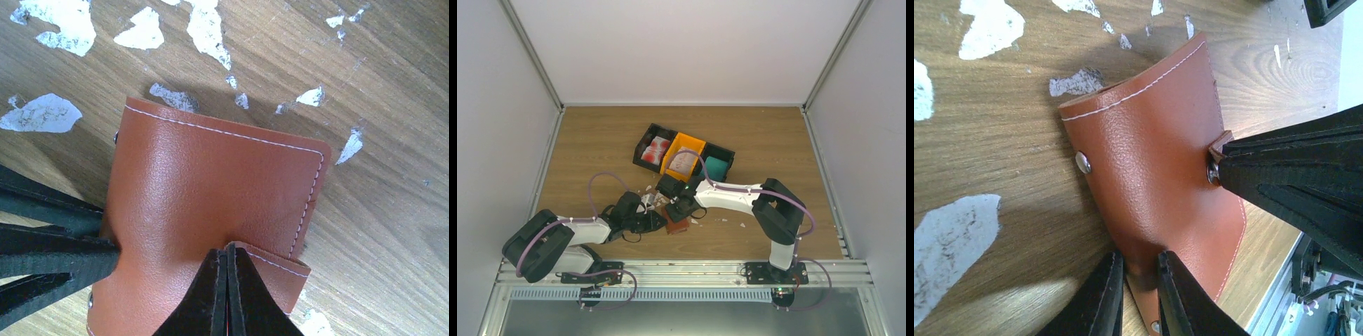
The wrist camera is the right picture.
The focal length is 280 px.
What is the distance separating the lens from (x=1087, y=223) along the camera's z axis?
8.8 centimetres

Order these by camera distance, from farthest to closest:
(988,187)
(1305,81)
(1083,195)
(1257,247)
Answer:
1. (1305,81)
2. (1257,247)
3. (1083,195)
4. (988,187)

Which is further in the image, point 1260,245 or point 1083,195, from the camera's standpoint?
point 1260,245

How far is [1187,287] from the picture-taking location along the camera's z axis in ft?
0.220

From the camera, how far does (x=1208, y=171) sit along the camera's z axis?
11.4 centimetres

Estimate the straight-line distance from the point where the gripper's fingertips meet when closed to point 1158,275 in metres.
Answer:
0.011

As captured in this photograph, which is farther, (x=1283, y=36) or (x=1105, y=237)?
(x=1283, y=36)

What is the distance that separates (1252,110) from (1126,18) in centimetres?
12.6

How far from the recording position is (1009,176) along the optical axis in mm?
68

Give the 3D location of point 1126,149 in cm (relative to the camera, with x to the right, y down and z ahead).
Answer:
(-0.3, -0.6, 7.8)

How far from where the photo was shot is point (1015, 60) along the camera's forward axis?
0.067m

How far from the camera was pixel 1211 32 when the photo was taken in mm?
137

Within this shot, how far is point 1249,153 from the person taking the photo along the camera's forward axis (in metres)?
0.099

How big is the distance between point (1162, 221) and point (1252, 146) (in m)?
0.042

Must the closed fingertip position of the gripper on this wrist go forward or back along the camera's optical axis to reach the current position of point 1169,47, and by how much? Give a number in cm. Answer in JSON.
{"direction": "forward", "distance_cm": 1.7}

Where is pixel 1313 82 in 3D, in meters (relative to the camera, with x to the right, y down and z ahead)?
(0.218, -0.110, 0.337)

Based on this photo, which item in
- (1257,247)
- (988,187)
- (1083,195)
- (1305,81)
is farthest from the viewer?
(1305,81)

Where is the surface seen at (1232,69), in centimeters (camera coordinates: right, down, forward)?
(5.5, -5.9, 15.9)

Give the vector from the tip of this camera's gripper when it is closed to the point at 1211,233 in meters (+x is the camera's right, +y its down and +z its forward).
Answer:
(0.032, -0.007, 0.026)

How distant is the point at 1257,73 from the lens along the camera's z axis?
0.189 meters

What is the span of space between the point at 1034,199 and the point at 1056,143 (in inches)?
0.65

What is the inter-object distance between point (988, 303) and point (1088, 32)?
3.11 inches

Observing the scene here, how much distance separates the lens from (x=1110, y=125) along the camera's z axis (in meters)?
0.073

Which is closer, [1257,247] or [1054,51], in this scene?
[1054,51]

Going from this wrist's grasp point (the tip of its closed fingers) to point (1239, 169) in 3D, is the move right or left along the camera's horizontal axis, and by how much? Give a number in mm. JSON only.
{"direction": "right", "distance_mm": 35}

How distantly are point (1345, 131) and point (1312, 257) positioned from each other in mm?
349
